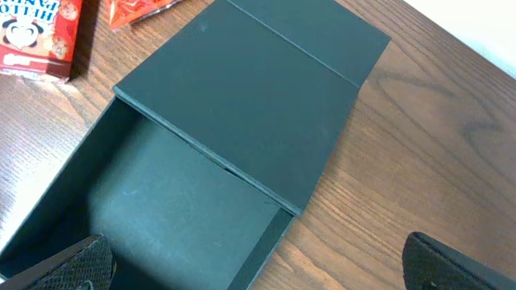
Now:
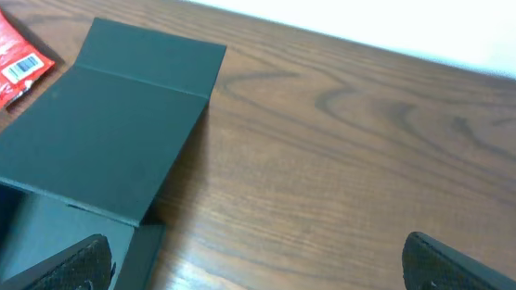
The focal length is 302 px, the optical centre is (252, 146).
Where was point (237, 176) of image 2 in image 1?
[366, 179]
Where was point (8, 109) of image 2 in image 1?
[135, 24]
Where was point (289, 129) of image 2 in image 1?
[428, 148]
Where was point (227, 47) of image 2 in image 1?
[391, 39]
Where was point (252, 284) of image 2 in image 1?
[353, 287]
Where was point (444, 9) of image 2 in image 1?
out of view
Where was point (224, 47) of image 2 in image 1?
[388, 38]
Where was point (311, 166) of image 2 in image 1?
[439, 191]
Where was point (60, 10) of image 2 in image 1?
out of view
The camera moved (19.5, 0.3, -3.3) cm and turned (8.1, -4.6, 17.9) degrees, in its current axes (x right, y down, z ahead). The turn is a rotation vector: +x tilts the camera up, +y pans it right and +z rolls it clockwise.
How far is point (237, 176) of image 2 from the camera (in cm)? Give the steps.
Same point in image 1: (366, 179)
Lens distortion: small
Without the rotation = (366, 179) rotated by (-8.1, 4.6, -17.9) degrees = (408, 181)
Shift in x = 408 - 237 = 171 px
Pixels from centre = 408 - 252 = 156 px
Depth = (focal length · move right - pixels from centre · move ahead) / shift = (302 · 19.5 - 156 · (-3.3)) / 171 = (5889 - (-514.8)) / 171 = 6403.8 / 171 = 37.4 cm
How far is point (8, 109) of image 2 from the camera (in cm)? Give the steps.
Same point in image 1: (135, 24)
Lens distortion: small
Without the rotation = (135, 24) rotated by (-8.1, 4.6, -17.9) degrees = (142, 108)
Shift in x = 142 - 8 = 134 px
Pixels from centre = 142 - 252 = -110 px
Depth = (focal length · move right - pixels from centre · move ahead) / shift = (302 · 19.5 - (-110) · (-3.3)) / 134 = (5889 - 363) / 134 = 5526 / 134 = 41.2 cm
